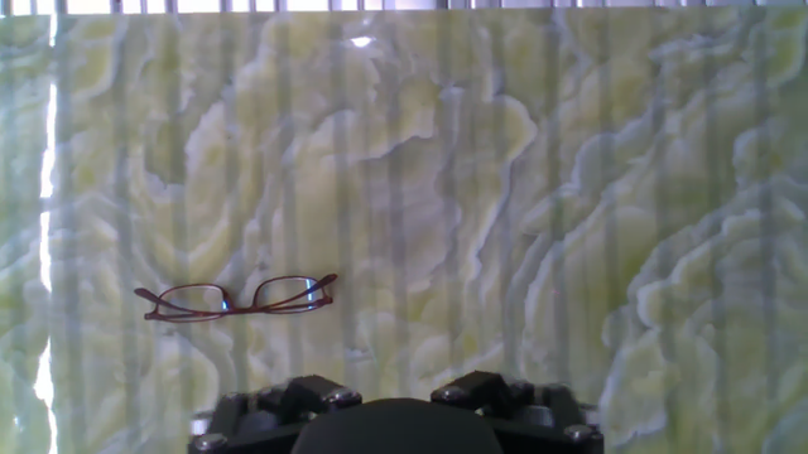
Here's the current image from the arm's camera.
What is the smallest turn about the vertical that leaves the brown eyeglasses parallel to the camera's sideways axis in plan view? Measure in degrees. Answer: 4
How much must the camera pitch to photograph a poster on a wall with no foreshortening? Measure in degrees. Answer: 88
